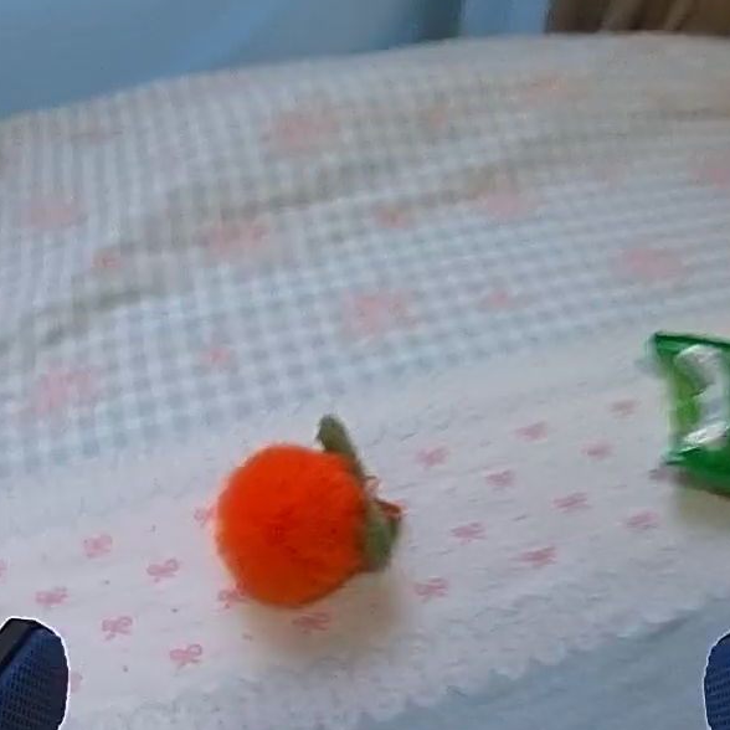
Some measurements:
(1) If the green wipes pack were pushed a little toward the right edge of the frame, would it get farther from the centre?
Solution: Yes.
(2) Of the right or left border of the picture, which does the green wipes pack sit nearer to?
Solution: Right.
